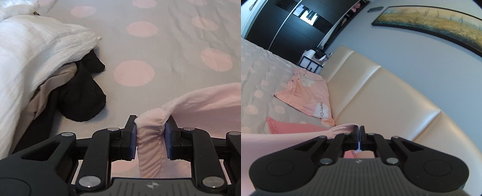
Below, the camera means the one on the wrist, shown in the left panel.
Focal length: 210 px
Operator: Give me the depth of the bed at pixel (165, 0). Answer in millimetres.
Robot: About 565 millimetres
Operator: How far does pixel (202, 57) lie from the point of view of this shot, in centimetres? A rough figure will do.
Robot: About 40 centimetres
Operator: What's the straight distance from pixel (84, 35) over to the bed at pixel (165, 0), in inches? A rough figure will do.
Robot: About 14 inches
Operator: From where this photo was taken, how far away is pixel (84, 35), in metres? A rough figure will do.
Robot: About 0.34 metres
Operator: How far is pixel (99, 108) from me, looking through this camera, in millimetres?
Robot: About 311 millimetres
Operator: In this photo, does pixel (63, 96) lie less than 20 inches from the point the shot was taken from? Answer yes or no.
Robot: Yes
